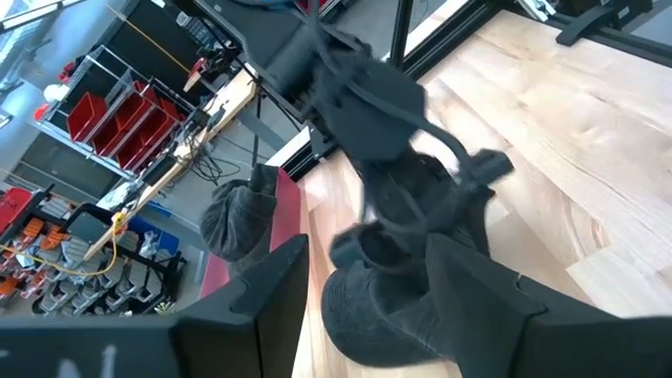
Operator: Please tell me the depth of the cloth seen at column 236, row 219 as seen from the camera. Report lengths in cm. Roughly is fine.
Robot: Its depth is about 53 centimetres.
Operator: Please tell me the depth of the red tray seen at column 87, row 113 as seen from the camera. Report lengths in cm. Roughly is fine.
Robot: Its depth is about 430 centimetres.
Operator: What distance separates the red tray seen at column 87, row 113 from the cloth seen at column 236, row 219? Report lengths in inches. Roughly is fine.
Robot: The distance is about 195 inches.
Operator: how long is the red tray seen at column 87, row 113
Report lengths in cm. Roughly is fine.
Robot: About 62 centimetres.
